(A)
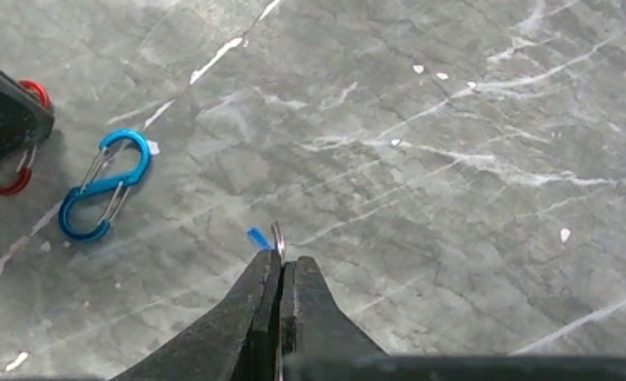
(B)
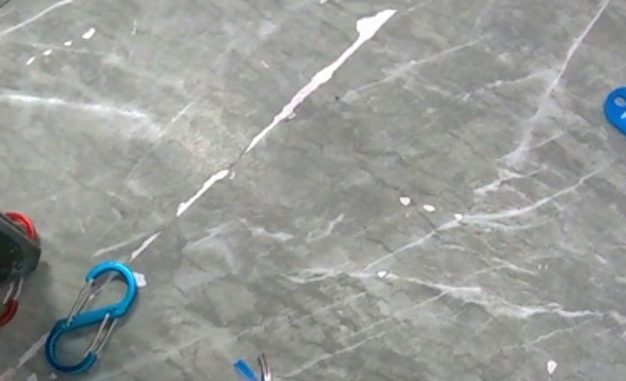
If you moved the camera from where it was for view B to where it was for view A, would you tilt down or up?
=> Down
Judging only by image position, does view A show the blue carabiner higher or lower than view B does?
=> Higher
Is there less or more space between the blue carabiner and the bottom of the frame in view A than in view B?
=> More
